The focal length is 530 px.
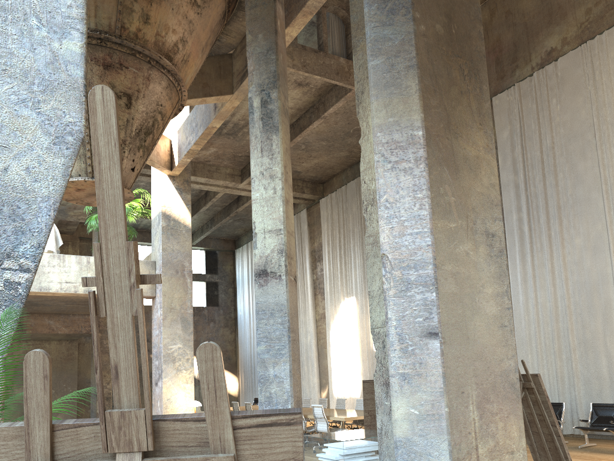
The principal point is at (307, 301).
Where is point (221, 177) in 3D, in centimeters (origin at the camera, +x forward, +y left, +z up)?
(1914, 310, 449)

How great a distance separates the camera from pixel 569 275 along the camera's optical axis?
1191 cm

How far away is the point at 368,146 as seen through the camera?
469 centimetres

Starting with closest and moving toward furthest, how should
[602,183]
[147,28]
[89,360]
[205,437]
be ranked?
[205,437], [147,28], [602,183], [89,360]

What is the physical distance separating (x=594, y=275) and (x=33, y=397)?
12433 millimetres

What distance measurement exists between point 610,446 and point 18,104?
1130cm

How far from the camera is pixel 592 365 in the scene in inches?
448

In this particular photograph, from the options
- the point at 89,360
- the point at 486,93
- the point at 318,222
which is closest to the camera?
the point at 486,93

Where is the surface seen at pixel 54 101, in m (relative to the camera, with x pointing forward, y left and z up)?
(2.71, 1.30, 1.03)

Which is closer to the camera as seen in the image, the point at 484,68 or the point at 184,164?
the point at 484,68

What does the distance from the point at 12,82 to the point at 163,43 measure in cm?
319

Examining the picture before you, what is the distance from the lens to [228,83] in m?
7.65

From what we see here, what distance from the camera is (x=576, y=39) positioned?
12106mm

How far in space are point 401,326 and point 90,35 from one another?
4.13m

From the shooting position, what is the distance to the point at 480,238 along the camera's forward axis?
454 cm

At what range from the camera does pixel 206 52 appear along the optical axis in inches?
247

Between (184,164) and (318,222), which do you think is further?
(318,222)

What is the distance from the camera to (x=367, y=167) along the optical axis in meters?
4.68

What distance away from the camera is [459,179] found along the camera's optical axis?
4.51 m

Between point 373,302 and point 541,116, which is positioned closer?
point 373,302

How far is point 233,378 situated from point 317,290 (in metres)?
9.26

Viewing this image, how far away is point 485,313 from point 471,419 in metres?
0.89

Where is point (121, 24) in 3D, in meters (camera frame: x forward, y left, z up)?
(5.06, 1.78, 2.66)
